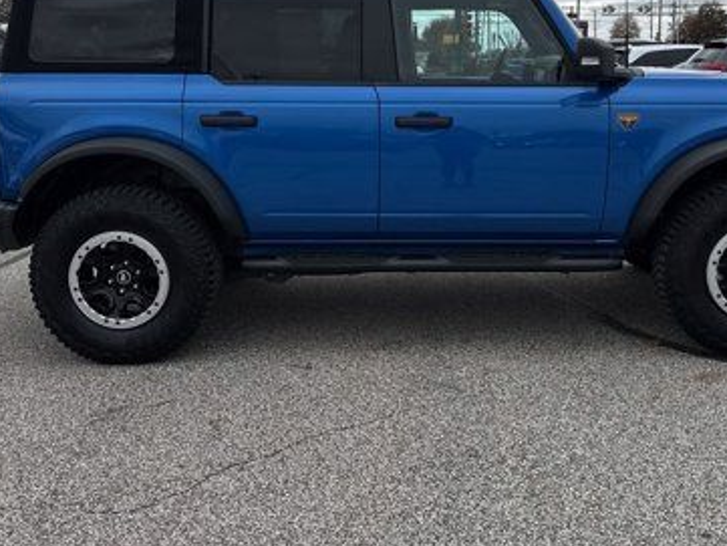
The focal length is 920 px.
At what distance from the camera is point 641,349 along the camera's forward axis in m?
4.50

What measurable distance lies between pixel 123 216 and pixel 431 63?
1582 mm

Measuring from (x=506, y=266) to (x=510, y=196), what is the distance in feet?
1.10

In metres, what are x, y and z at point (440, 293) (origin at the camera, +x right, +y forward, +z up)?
(0.47, 5.62, -0.12)

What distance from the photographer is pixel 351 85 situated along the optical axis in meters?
4.23

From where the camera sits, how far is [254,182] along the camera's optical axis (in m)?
4.27

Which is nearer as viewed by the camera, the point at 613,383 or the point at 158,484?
the point at 158,484

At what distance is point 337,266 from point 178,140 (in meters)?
0.93

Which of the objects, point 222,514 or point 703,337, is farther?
point 703,337

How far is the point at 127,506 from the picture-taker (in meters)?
3.16

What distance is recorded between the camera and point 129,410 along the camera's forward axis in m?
3.95

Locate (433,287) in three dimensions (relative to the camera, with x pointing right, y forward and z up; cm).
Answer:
(44, 576, -9)

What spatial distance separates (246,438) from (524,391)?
3.98 ft

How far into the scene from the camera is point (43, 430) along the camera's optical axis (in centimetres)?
379

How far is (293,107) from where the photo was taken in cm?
418

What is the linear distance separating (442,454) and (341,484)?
42 cm

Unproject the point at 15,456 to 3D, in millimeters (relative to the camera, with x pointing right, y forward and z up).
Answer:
(-1277, 3560, -667)

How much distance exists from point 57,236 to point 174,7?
119cm

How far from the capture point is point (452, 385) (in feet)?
13.5

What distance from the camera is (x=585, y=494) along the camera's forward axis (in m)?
3.11

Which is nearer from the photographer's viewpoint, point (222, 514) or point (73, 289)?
point (222, 514)
